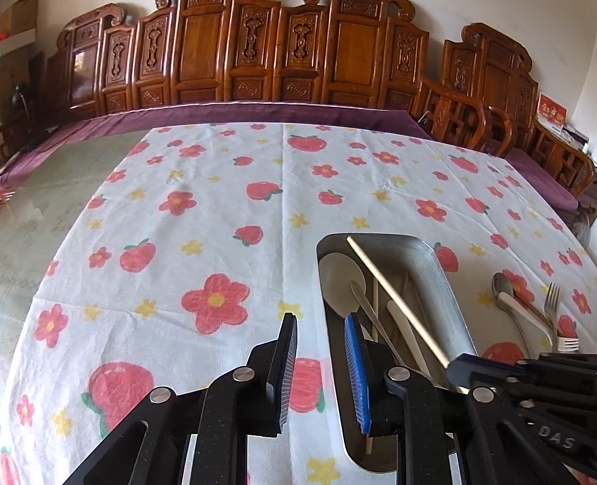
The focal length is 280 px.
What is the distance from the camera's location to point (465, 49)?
0.958 m

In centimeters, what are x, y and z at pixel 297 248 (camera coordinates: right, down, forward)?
(-0.1, 0.7, 32.1)

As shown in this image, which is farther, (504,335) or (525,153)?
(525,153)

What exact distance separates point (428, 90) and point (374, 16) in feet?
1.429

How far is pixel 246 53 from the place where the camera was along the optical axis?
1.010m

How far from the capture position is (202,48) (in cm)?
97.8

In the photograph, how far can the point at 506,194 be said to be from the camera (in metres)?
0.489

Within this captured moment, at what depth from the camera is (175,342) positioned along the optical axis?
0.226 meters

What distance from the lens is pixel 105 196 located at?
37.9 cm

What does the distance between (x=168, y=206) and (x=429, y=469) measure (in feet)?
1.317

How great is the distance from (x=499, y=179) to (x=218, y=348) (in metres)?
0.693

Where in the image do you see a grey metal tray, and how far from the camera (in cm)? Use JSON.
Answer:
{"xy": [453, 302], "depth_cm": 21.3}

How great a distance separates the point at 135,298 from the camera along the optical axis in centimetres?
25.3

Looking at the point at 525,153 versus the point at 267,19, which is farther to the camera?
the point at 525,153

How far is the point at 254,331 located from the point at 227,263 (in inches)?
3.51

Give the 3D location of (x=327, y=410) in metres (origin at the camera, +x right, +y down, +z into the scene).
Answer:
(0.021, 0.134, 0.192)

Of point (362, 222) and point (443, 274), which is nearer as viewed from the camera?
point (443, 274)

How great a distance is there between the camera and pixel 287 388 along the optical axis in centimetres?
8.3
